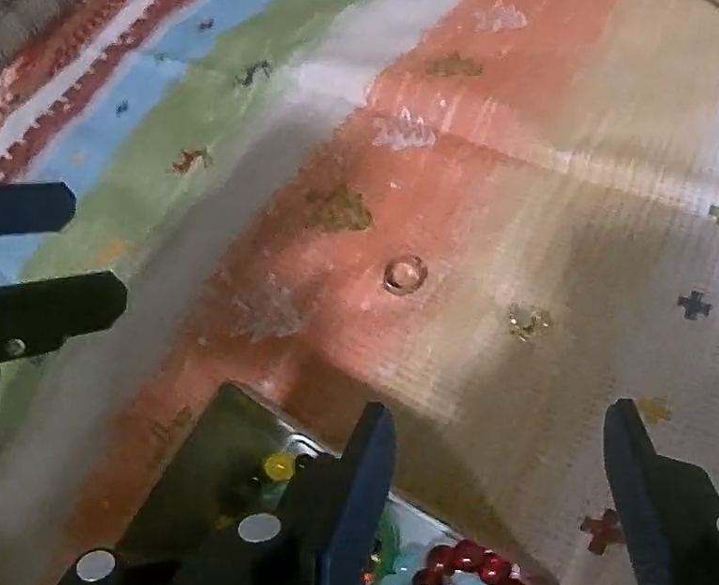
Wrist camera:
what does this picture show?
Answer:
a robot or hand-held gripper's view of a patterned, striped cloth with a ring, a small shiny gold-coloured piece and a metal tray of beads on it.
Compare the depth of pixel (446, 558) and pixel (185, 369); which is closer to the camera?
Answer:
pixel (446, 558)
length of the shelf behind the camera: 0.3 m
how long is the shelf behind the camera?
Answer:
0.3 m
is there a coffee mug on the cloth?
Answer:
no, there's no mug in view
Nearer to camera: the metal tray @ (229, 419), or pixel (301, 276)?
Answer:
the metal tray @ (229, 419)
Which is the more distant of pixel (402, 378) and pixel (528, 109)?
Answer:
pixel (528, 109)
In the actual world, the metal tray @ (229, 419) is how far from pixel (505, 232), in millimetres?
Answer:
164mm
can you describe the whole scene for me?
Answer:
a cloth with blue, green, grey, orange and beige bands and little printed motifs covers the surface. a small ring and a shiny gold-toned piece lie on it, and a metal container with dark red beads and other colourful bits sits at the bottom. dark gripper fingers poke in from the left and the bottom.
